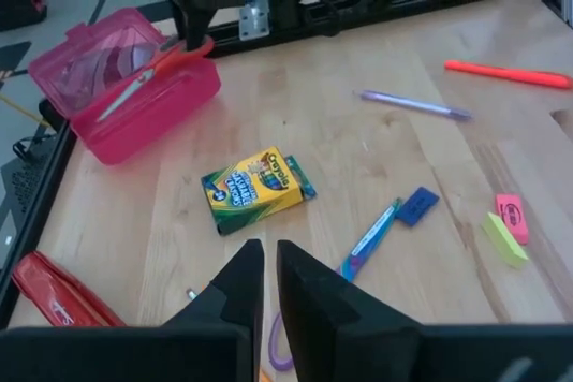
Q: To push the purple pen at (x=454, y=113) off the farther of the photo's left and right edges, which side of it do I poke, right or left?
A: right
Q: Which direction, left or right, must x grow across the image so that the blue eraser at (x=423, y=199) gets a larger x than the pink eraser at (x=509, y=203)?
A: left
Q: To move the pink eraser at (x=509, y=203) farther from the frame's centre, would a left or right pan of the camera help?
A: left
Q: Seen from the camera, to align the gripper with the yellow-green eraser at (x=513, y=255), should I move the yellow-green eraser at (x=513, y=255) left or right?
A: left
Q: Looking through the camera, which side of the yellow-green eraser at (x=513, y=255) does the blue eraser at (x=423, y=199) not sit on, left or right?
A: right
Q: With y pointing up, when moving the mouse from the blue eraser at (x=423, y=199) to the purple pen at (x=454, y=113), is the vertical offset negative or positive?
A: positive
